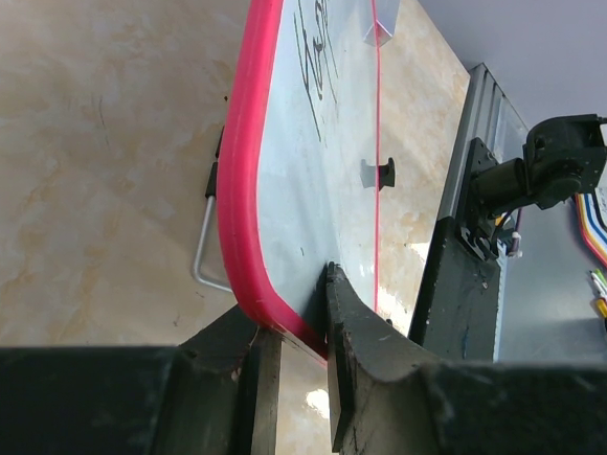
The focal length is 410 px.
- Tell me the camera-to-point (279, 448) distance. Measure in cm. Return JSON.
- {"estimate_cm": 26.2}
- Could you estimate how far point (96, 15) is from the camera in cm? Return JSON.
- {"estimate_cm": 25.6}
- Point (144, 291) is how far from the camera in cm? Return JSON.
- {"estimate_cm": 22.9}
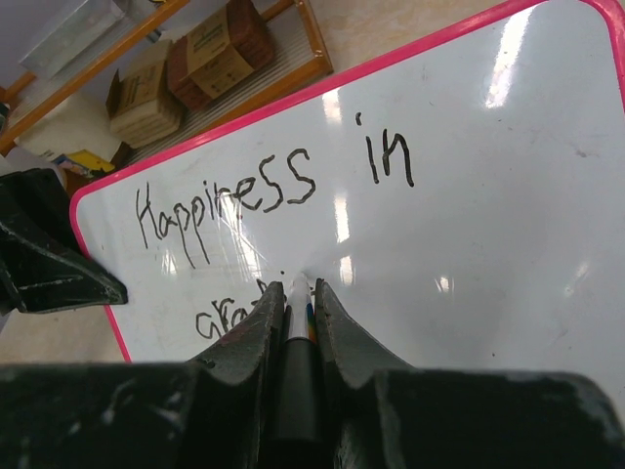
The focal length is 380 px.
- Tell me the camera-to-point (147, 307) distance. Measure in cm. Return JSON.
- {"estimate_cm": 28.8}
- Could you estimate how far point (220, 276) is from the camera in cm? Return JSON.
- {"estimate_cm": 25.2}
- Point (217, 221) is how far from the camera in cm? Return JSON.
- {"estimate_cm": 24.3}
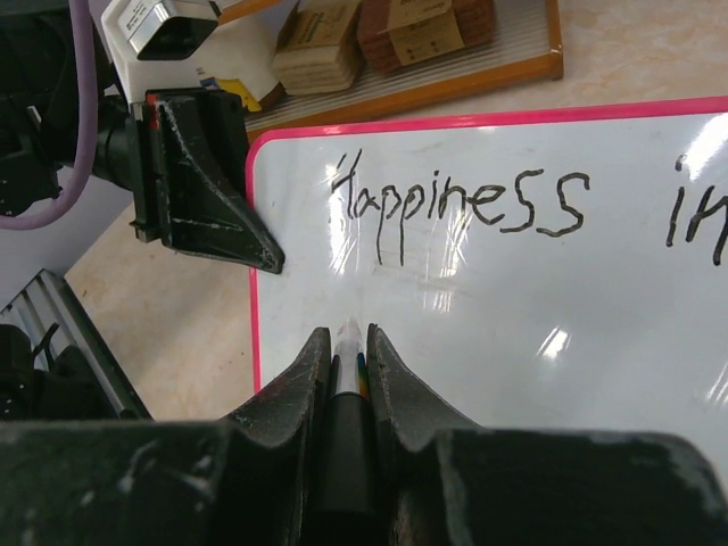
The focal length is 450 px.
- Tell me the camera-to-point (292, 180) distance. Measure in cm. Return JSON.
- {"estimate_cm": 28.2}
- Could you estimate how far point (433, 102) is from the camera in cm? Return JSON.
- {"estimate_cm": 50.5}
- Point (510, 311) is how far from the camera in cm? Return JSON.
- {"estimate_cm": 22.1}
